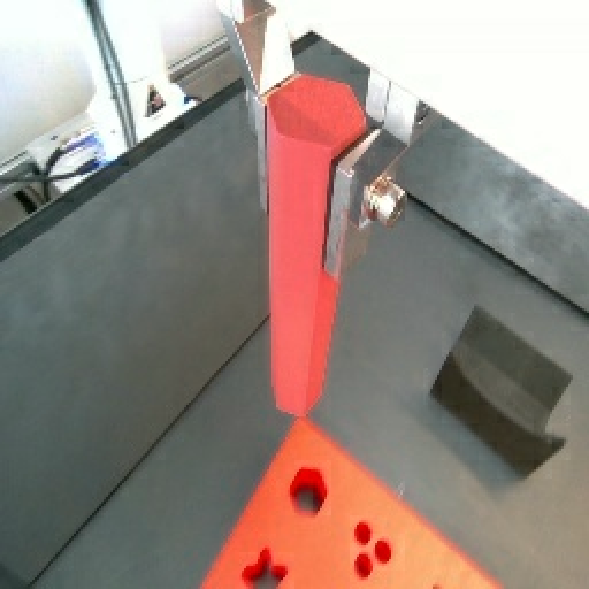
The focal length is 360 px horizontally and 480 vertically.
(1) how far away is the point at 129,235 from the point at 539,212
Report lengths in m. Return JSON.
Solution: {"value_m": 0.56}
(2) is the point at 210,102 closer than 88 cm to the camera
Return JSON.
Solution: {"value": true}
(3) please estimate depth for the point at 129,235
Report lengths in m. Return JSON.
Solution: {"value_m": 0.40}
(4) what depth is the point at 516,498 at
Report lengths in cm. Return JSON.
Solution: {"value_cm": 39}
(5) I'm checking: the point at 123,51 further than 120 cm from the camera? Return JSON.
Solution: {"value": false}
